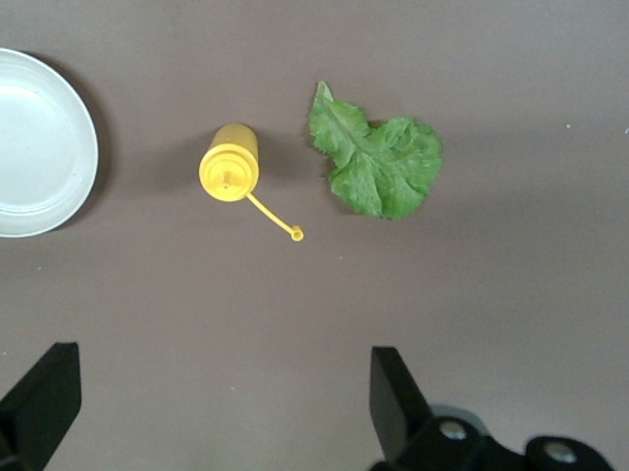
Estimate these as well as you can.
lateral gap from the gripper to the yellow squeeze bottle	0.5 inches left
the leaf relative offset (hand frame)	5.9 inches right, then 1.2 inches up, then 14.6 inches forward
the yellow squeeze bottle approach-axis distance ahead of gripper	9.0 inches
